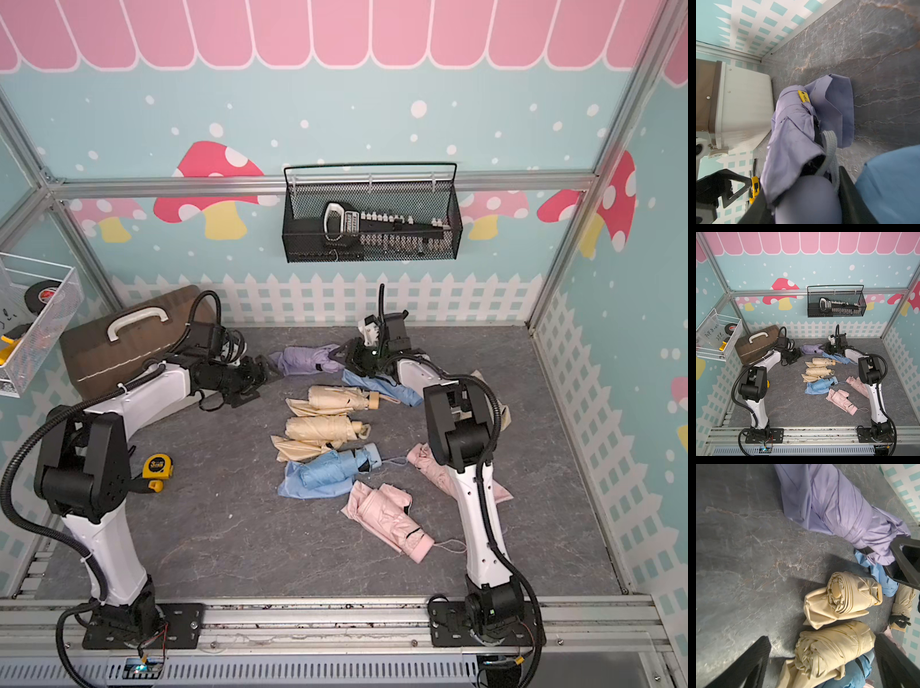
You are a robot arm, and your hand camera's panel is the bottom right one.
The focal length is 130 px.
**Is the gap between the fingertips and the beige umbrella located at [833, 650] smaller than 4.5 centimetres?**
no

